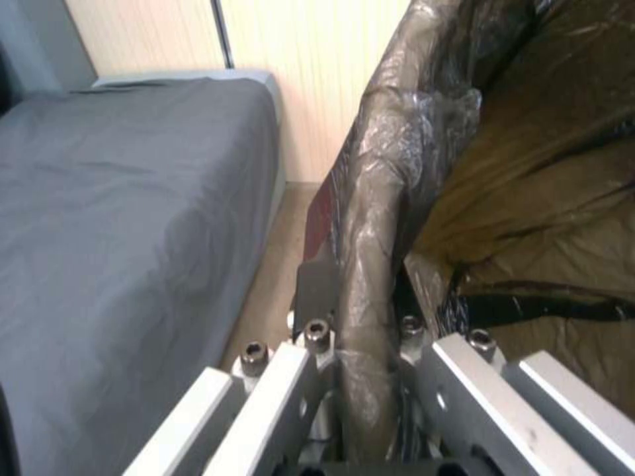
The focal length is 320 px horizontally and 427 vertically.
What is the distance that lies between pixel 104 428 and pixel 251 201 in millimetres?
396

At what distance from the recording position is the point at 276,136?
2.670 ft

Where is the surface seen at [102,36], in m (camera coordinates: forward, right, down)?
(0.886, -0.589, -0.432)

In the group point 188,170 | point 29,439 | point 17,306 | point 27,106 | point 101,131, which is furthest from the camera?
point 27,106

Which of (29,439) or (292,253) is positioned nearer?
(29,439)

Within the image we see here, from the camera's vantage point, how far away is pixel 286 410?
0.264ft

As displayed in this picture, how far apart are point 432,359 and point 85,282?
1.510ft

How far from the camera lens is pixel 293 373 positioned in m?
0.088

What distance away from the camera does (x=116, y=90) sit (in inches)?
32.79

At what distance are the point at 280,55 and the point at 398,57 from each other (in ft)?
2.513

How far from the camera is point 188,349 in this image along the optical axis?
476 millimetres

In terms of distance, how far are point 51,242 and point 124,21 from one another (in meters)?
0.592

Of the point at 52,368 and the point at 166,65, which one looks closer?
the point at 52,368

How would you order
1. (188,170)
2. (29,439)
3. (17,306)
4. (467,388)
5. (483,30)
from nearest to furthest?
(467,388)
(483,30)
(29,439)
(17,306)
(188,170)

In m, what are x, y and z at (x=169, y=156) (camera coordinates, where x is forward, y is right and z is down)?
(0.591, -0.268, -0.121)

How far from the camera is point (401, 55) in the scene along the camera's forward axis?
0.123 meters

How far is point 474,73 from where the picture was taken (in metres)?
0.143

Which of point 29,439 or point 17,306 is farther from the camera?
point 17,306

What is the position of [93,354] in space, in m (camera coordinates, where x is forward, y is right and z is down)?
(0.357, -0.246, 0.091)

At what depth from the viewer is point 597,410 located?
0.070 m

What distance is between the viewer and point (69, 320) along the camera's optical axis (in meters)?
0.378

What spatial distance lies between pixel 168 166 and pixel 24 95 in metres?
0.661

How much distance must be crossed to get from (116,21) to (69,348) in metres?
0.772
